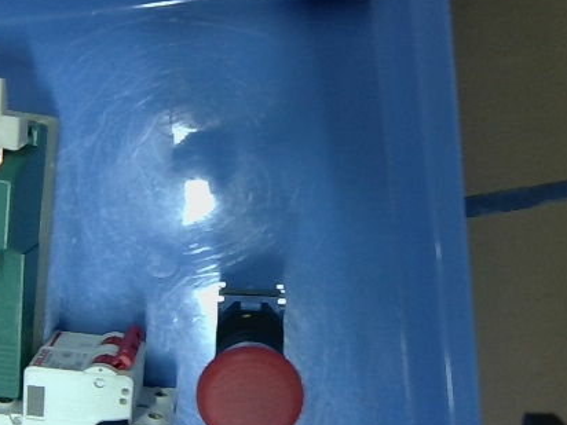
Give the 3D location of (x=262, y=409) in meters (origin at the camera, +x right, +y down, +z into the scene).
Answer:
(-0.007, 0.069, 0.223)

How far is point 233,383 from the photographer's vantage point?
221 millimetres

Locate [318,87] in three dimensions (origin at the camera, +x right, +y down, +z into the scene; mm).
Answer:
(15, -54, 273)

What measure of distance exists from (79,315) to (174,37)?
133 mm

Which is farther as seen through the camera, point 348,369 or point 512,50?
point 348,369

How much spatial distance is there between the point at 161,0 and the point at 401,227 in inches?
5.58

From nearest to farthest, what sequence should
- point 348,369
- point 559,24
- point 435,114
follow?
1. point 435,114
2. point 559,24
3. point 348,369

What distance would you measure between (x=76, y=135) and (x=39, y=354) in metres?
0.10

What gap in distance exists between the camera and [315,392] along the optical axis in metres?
0.31

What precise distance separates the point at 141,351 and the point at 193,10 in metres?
0.15

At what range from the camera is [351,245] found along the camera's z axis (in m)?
0.29

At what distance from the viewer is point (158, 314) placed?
295 mm

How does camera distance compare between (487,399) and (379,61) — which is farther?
(487,399)

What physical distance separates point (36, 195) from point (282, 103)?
0.358ft

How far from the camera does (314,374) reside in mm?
305

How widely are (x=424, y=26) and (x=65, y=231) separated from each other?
17.5 cm

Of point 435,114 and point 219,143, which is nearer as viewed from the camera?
point 435,114

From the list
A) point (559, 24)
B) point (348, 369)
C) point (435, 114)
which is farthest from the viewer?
point (348, 369)

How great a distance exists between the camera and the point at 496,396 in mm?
316

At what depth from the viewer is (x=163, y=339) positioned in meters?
0.30

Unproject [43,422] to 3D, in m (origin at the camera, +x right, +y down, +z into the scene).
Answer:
(-0.100, 0.088, 0.266)

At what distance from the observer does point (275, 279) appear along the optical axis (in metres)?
0.29

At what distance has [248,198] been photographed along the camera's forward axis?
28.4 centimetres
